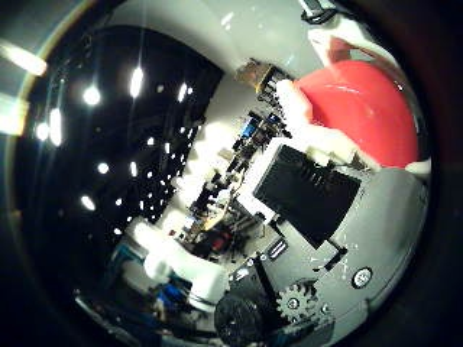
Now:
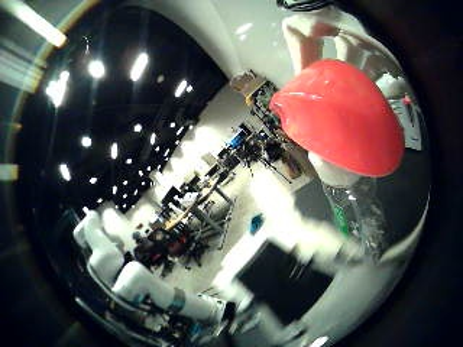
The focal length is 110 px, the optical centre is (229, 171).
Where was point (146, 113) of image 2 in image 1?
[154, 125]
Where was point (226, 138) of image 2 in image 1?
[237, 129]
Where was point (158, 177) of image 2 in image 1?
[179, 182]
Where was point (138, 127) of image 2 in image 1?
[150, 141]
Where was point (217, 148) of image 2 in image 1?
[230, 141]
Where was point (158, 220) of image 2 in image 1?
[195, 222]
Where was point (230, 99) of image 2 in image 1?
[231, 90]
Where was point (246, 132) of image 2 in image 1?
[257, 119]
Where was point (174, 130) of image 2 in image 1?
[185, 134]
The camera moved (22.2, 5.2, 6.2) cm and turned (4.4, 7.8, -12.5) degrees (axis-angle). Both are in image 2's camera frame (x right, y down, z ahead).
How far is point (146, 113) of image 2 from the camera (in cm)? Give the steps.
Same point in image 1: (154, 125)
Lens distortion: too large to triangulate
Depth by eye ≈ 289.4 cm
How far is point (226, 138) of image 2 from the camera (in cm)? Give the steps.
Same point in image 1: (237, 129)
Lens distortion: small
Corrected for the turn = (237, 129) rotated by (-4.4, -7.8, 12.5) degrees = (230, 140)
Parallax in x = 230 - 226 = 4 px, too small to triangulate
Depth by eye ≈ 547.8 cm
